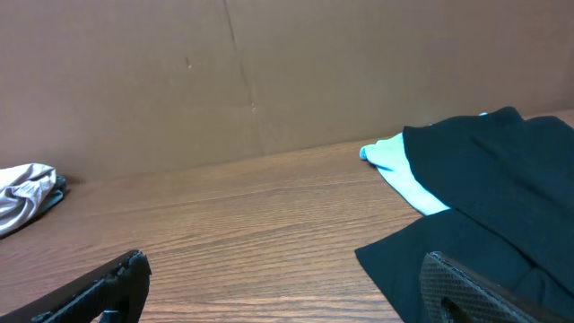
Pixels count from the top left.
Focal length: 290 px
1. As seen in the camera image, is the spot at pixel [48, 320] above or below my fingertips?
below
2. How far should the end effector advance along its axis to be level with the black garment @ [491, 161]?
28.5 cm
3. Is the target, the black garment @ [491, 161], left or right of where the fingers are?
right
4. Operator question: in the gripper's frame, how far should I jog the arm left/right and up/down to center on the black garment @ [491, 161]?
right by 27.8 cm, then down by 9.2 cm
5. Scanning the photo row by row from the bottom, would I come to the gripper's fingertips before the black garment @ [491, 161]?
yes
